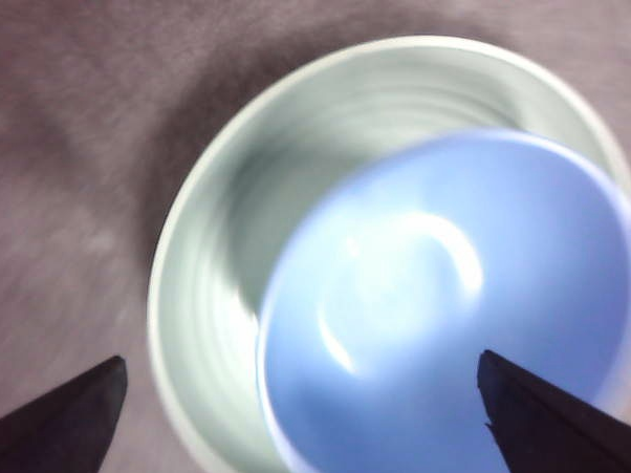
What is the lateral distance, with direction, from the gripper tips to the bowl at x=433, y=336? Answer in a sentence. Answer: The TCP must translate sideways to align with the bowl at x=433, y=336, by 5.6 cm right.
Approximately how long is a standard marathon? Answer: A standard marathon is approximately 42.2 kilometres long.
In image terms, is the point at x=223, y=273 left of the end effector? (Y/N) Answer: Y
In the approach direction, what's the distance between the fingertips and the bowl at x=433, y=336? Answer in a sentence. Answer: The along-axis distance from the fingertips to the bowl at x=433, y=336 works out to 7.9 cm.
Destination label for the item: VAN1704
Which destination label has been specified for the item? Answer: VAN1704
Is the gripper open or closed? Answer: The gripper is open.
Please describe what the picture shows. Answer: The picture shows a blue bowl resting in a larger pale green bowl on a brownish-grey surface, with two dark gripper fingers at the lower edges.
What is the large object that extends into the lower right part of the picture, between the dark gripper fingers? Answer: A blue bowl
